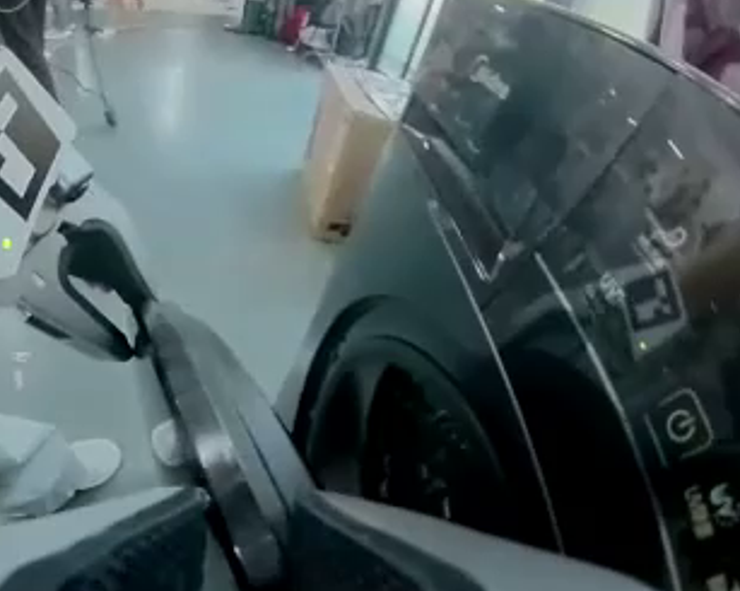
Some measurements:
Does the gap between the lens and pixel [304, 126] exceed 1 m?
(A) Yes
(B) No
A
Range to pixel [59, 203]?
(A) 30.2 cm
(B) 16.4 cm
B
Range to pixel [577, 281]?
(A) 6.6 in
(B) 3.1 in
A
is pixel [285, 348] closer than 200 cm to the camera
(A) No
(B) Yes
B
